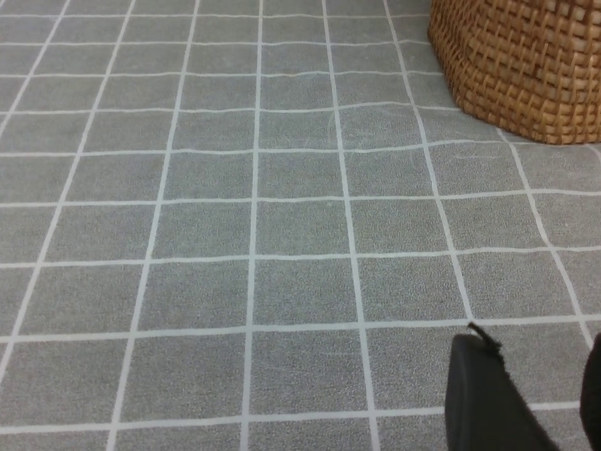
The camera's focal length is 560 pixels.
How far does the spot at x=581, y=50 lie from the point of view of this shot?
28.2 cm

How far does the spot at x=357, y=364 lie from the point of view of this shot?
22.6 cm

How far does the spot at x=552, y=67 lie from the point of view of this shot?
29.2 cm

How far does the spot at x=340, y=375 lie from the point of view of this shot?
22.3 cm

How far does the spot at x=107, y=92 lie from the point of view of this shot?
35.2 cm

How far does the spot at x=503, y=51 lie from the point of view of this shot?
30.5 cm

